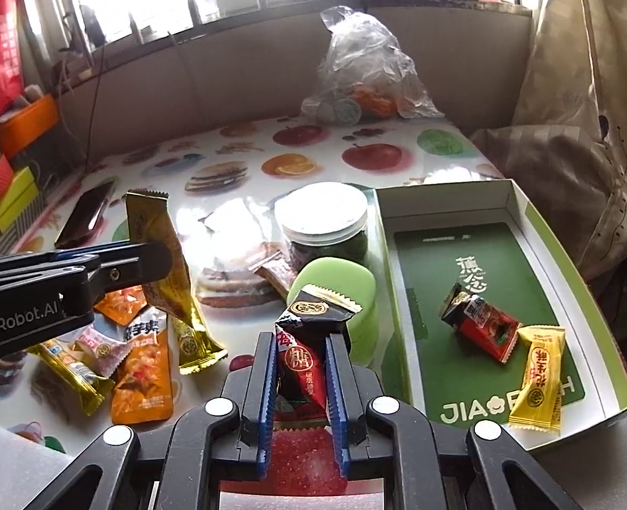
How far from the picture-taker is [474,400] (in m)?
0.18

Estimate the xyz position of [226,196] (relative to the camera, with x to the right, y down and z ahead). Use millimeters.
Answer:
(-110, -74, 411)

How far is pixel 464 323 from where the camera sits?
21.2 centimetres

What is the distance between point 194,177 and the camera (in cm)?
47.0

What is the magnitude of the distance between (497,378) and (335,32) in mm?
507

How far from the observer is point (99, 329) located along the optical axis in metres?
0.27

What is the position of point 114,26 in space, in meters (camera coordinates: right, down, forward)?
(-0.435, -0.511, 0.515)

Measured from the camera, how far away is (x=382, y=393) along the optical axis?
0.286 feet

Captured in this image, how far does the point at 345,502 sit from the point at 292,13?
71.1 centimetres

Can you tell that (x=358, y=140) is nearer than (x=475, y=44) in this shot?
Yes

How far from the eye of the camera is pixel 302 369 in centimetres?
10.7

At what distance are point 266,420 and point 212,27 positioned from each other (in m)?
0.70

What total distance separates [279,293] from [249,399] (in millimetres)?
189

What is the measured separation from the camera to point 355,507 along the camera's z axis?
14.4 cm

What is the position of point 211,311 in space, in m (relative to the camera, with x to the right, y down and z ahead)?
(-0.087, 0.049, 0.273)

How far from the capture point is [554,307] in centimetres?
21.5

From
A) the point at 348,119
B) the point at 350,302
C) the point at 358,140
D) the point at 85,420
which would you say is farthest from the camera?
the point at 348,119

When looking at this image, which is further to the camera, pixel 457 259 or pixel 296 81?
pixel 296 81

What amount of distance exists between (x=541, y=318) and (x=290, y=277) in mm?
204

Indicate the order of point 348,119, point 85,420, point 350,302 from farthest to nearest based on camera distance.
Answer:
point 348,119 → point 85,420 → point 350,302

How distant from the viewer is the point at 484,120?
0.64m

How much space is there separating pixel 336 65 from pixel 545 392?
504mm

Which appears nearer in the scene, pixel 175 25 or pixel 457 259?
pixel 457 259
